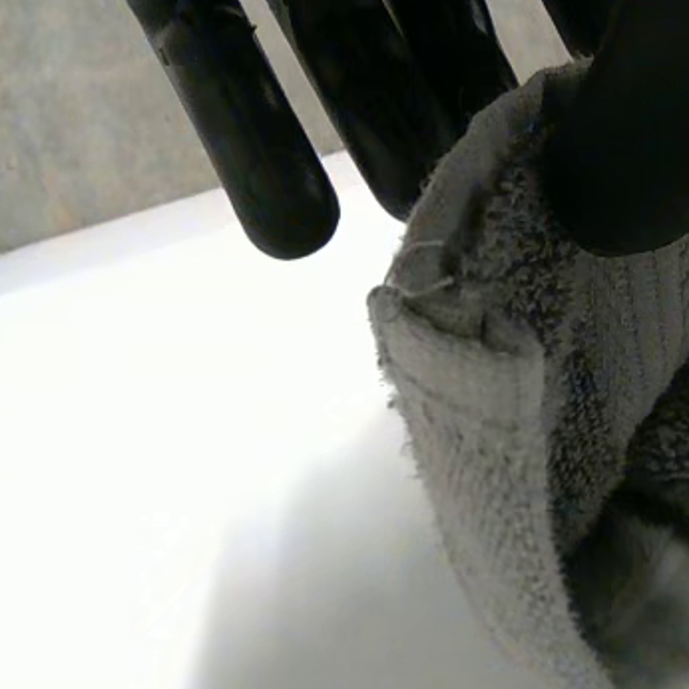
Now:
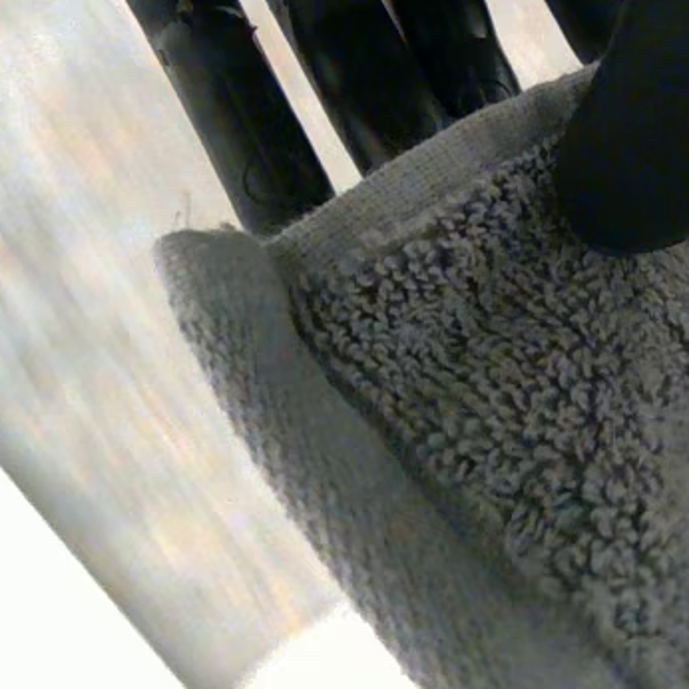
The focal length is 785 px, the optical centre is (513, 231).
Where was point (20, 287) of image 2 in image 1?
out of view
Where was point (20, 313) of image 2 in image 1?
out of view
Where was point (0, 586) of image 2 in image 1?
out of view
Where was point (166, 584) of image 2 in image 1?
out of view
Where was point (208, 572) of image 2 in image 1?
out of view
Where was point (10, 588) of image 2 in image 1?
out of view
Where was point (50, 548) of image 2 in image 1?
out of view
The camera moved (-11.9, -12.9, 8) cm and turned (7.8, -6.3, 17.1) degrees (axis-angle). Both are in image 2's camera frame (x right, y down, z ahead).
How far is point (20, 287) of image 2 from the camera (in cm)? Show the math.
Same point in image 1: out of view, so can't triangulate
Depth by eye ~ 55.3 cm
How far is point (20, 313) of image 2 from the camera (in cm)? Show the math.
Same point in image 1: out of view, so can't triangulate
Depth by eye ~ 55.4 cm
